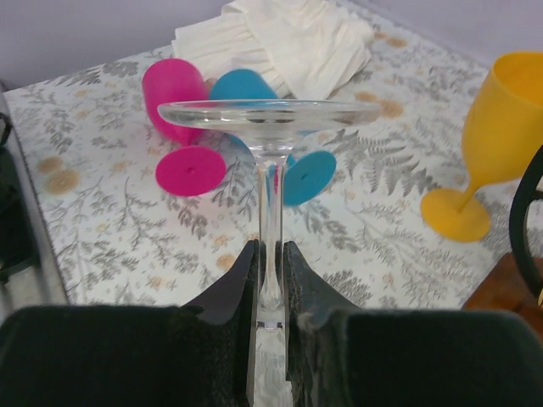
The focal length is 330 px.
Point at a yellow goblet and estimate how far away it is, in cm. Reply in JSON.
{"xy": [502, 135], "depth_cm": 24.8}
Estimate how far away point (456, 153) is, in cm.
43.2
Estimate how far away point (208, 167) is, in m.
0.359
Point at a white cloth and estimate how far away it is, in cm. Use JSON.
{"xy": [306, 46], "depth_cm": 52.8}
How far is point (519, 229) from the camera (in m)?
0.254
